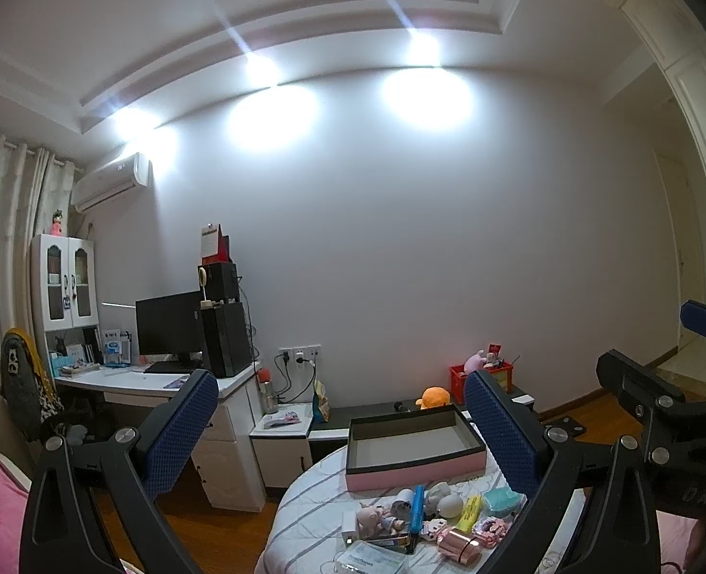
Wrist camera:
| the surface at (x=143, y=455) z distance from camera (centimeters) | 6 |
| 3D distance between the surface at (x=164, y=72) and the surface at (x=494, y=124) (centimeters) | 214 |
| the surface at (x=384, y=196) to the surface at (x=391, y=366) dist (centimeters) | 95 |
